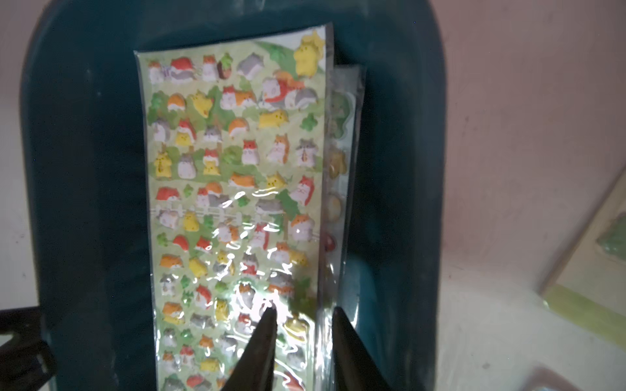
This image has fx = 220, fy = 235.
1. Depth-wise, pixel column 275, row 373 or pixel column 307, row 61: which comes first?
pixel column 307, row 61
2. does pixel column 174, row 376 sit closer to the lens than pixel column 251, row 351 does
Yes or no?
no
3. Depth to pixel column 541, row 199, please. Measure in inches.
4.0 in
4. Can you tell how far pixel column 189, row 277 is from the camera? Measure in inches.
4.9 in
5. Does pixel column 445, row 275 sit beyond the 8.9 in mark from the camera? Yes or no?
no
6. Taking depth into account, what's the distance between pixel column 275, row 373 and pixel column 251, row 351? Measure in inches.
2.3 in
